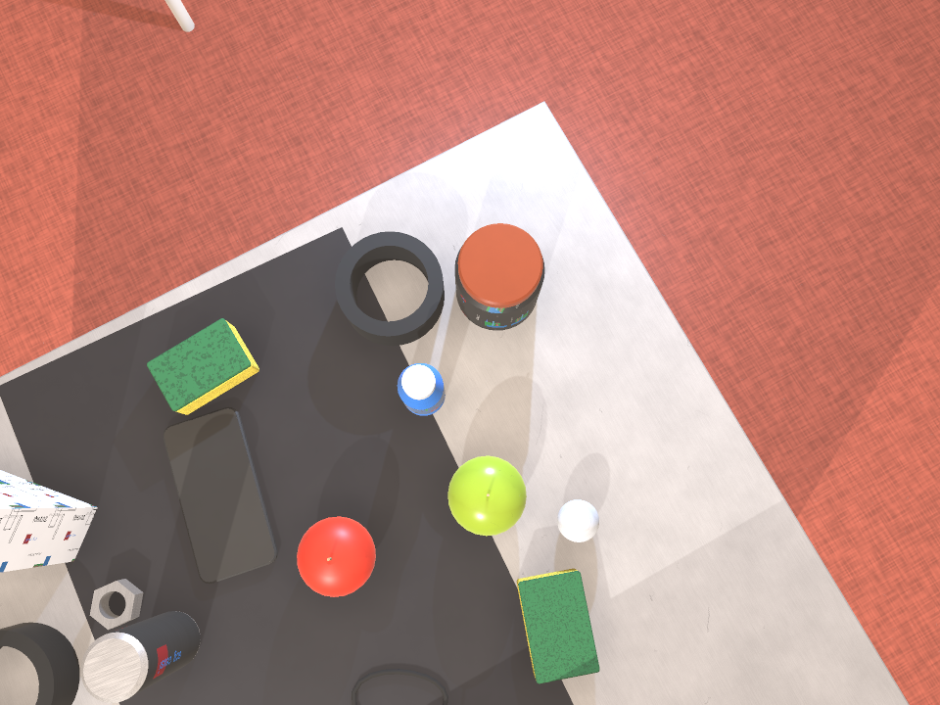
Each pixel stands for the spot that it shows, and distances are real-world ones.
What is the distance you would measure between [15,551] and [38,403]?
188 mm

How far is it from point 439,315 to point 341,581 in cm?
27.3

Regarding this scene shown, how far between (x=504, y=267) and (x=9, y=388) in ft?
1.683

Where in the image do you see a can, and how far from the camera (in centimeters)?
(139, 656), 63.1 centimeters

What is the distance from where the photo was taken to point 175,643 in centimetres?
69.6

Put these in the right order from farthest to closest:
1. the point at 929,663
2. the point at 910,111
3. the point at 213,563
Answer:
the point at 910,111 → the point at 929,663 → the point at 213,563

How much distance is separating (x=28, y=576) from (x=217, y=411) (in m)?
0.236

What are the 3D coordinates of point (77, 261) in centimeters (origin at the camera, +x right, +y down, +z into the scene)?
(-80.7, -18.6, 164.9)

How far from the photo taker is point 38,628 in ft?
2.450

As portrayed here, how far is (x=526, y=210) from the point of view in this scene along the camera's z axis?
0.840 meters

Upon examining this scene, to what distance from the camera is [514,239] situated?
2.391 feet

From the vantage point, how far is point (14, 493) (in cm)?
70.1

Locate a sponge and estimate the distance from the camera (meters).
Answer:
(557,626), 0.732 meters

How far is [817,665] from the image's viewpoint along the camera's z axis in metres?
0.757

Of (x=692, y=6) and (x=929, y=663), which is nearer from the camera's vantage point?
(x=929, y=663)

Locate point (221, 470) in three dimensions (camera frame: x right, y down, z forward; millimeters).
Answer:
(-242, 115, 782)

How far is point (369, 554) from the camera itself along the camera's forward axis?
72.9cm

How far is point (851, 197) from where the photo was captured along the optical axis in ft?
5.498

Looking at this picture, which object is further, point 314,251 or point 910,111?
point 910,111
